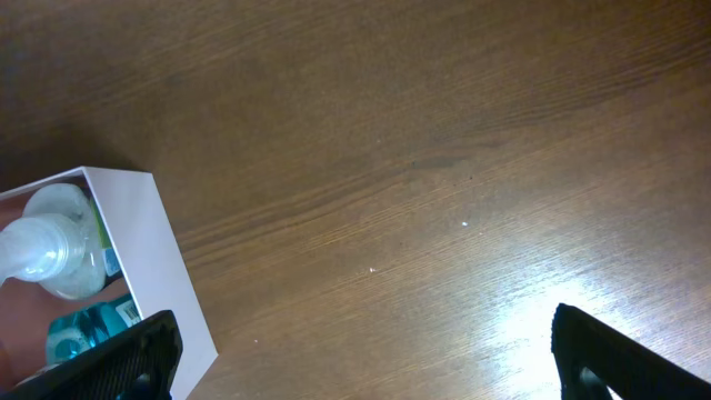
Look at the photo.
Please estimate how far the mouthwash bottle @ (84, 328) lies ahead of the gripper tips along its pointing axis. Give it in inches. about 4.1 inches
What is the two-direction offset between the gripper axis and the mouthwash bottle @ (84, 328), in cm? left: 17.6 centimetres, down: 10.3 centimetres
